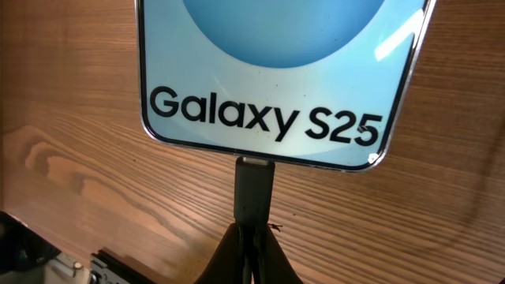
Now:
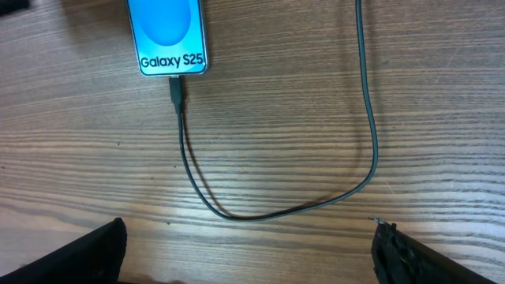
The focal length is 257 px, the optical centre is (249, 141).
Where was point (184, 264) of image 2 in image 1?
out of view
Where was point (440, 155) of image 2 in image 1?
out of view
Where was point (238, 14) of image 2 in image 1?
[417, 100]
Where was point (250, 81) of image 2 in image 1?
[407, 162]
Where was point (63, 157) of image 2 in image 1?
[189, 169]
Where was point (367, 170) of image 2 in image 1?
out of view
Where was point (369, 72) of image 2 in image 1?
out of view
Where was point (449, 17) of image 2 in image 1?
out of view
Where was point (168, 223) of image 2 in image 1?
hidden
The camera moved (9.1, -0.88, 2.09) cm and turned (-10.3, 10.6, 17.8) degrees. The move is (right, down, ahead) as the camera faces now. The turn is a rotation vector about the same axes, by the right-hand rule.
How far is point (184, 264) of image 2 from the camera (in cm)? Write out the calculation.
Same point in image 1: out of view, so can't triangulate
Depth by eye ≈ 32.7 cm
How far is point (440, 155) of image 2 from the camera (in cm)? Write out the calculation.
Same point in image 1: out of view, so can't triangulate
Depth by eye ≈ 21.1 cm
